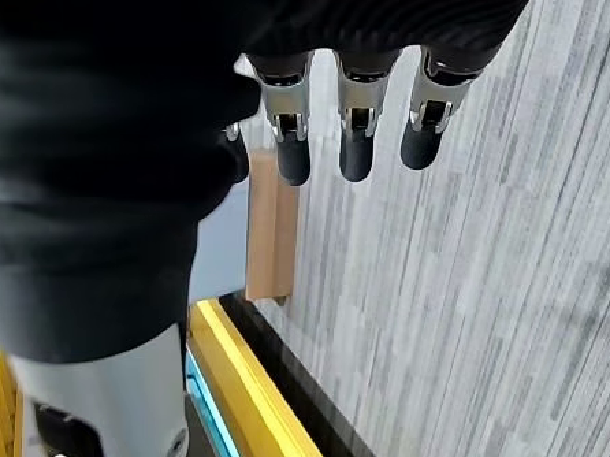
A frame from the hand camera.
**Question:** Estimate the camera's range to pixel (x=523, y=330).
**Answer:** 0.579 m.

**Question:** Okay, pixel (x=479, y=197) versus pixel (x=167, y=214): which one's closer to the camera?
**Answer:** Pixel (x=167, y=214).

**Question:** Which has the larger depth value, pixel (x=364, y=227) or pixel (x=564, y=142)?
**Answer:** Pixel (x=364, y=227).

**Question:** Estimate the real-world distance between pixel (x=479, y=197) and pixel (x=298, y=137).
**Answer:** 0.502 m.

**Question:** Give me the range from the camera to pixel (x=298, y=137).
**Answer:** 0.173 m.

